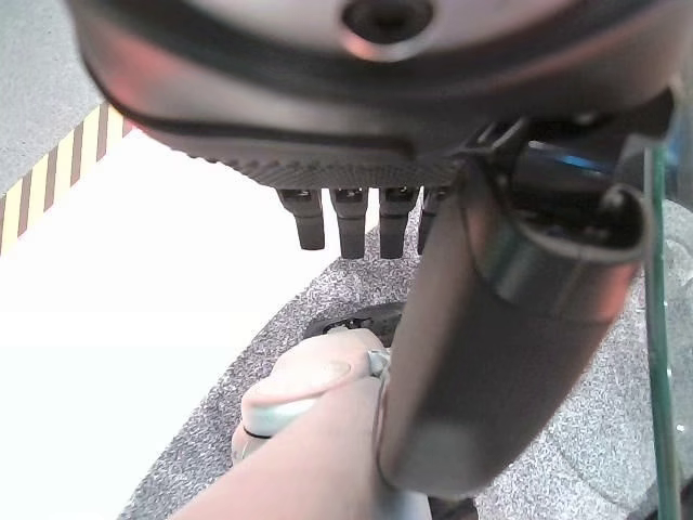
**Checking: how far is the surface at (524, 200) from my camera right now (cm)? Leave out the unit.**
6.5

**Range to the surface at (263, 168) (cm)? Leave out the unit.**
7.6

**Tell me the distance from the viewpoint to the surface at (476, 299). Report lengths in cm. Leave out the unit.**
7.2

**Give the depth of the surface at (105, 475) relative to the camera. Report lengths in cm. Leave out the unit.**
49.9

